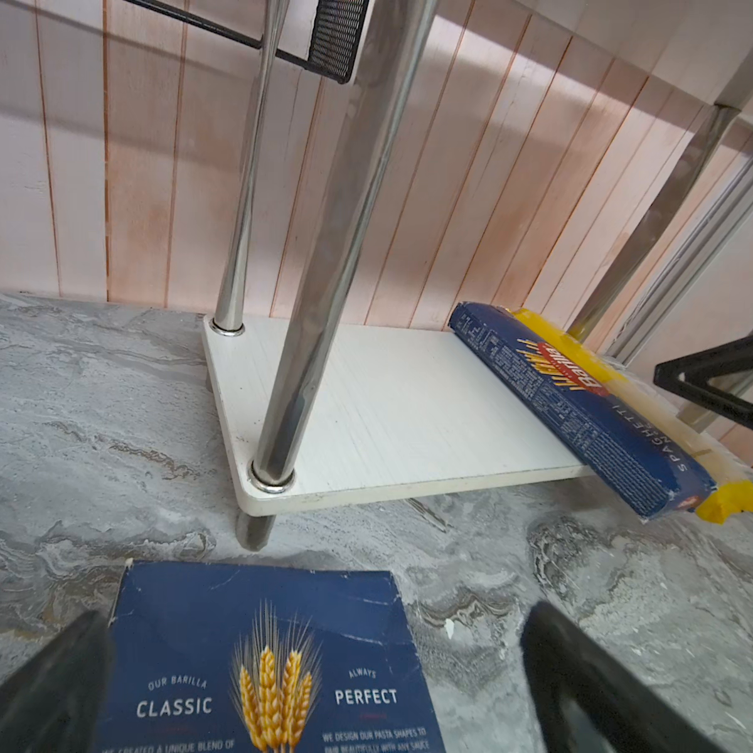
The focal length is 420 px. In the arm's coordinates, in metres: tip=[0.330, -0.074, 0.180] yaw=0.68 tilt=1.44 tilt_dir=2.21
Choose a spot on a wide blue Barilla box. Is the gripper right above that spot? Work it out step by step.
Wide blue Barilla box: pixel (266, 672)
Spot straight below the gripper: below the image
Error right in the image ≈ 0.003 m
Error up in the image ≈ 0.031 m
Image right, in the arm's axes = (cos(yaw), sin(yaw)) = (cos(0.68), sin(0.68)) = (0.778, 0.629)
Image up, in the arm's axes = (-sin(yaw), cos(yaw)) = (-0.629, 0.778)
Move = error right × image right + error up × image up = 0.003 × (0.778, 0.629) + 0.031 × (-0.629, 0.778) = (-0.017, 0.026) m
Target = tip + move = (0.330, -0.074) + (-0.017, 0.026) = (0.313, -0.048) m
Distance to move = √((-0.017)² + 0.026²) = 0.031 m
Lined up (within 0.02 m)? 0.031 ≥ 0.02, so no
